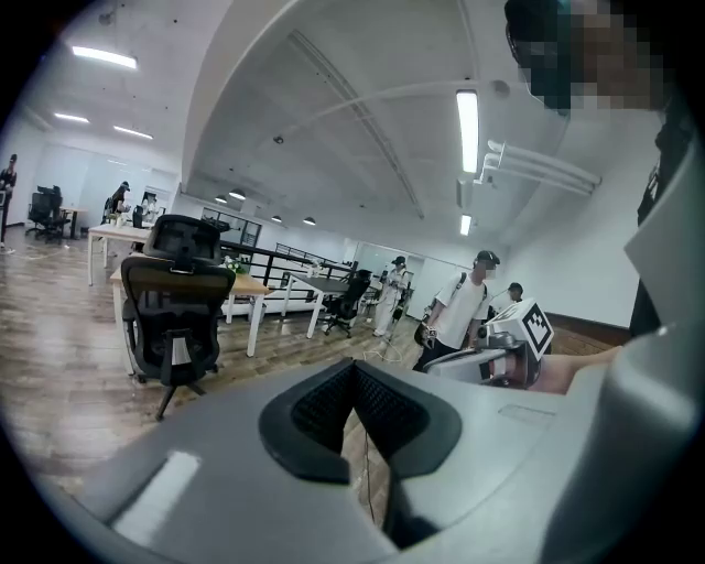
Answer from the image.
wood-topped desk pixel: (248, 289)
